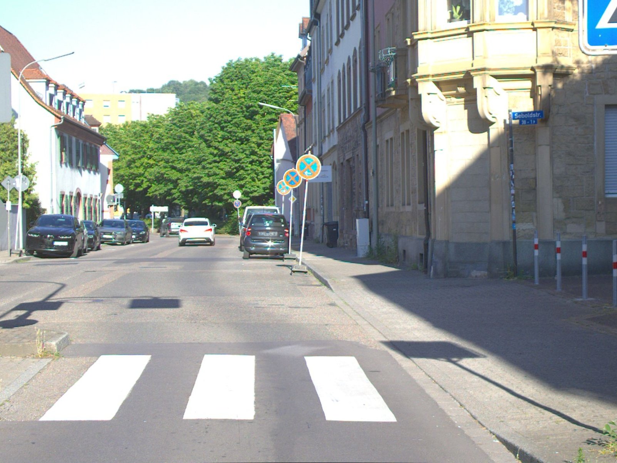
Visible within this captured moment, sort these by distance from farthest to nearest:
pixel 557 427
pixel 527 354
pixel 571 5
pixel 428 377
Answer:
pixel 571 5 → pixel 527 354 → pixel 428 377 → pixel 557 427

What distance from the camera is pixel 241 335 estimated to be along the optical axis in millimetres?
16075

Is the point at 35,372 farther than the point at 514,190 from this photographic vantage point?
No

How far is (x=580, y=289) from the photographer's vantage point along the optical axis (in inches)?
856

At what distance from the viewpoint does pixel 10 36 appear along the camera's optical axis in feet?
258

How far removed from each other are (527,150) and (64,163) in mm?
50559

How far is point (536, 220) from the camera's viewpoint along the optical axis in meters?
25.8

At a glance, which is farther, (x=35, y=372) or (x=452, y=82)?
(x=452, y=82)

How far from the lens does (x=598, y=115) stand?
1010 inches

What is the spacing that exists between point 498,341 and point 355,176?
36.2m

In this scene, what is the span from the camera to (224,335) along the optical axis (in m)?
16.1

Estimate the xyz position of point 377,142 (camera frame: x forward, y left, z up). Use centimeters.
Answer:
(4168, -219, 280)

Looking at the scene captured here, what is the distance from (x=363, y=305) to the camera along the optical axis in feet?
68.3

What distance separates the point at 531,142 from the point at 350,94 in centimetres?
2798

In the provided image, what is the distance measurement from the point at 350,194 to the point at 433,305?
110 ft

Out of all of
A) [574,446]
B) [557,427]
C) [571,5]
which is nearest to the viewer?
[574,446]

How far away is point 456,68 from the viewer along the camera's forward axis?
26203 mm

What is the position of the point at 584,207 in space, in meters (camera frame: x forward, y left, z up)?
(25.73, -5.38, 0.47)

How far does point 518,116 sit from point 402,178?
34.5ft

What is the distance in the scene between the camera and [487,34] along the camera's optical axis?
83.8ft

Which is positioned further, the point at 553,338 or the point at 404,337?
the point at 404,337

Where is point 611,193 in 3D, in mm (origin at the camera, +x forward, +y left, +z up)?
(25693, -5891, 729)

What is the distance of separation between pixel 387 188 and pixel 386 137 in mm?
1444
